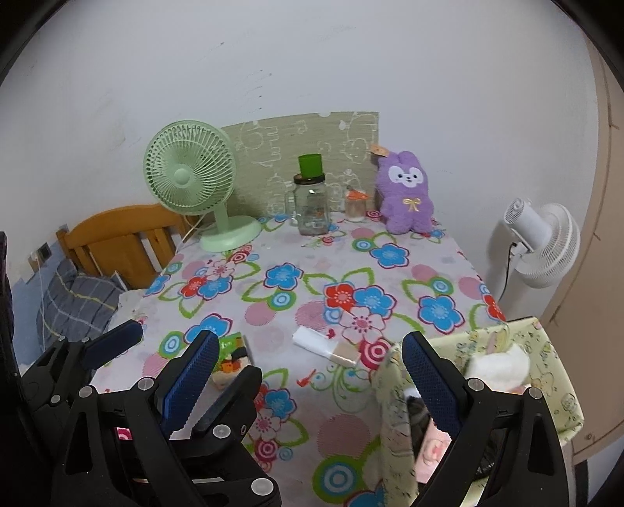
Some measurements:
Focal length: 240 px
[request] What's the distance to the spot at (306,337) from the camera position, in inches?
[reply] 12.6
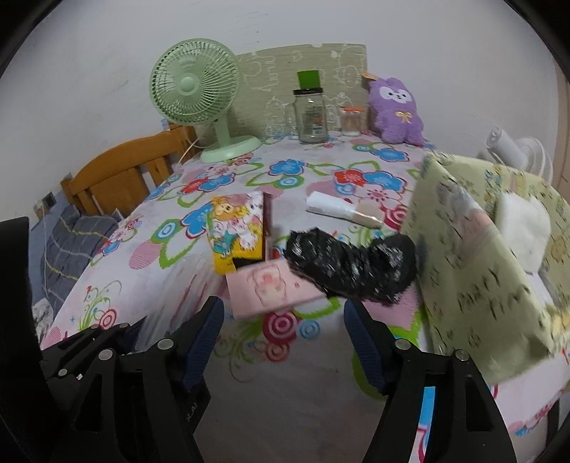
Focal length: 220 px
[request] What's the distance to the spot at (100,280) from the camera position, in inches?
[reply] 9.2
